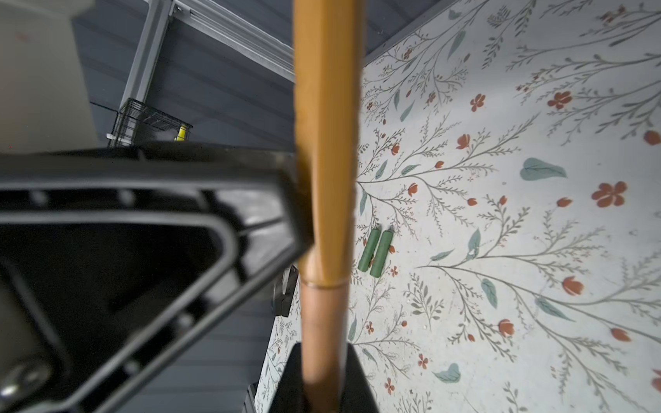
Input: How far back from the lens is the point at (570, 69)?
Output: About 20.8 centimetres.
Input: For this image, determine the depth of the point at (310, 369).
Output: About 6.4 centimetres.
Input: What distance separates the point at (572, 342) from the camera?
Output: About 16.8 centimetres.
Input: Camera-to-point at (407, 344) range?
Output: About 27.3 centimetres.
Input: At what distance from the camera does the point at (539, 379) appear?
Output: About 17.8 centimetres.
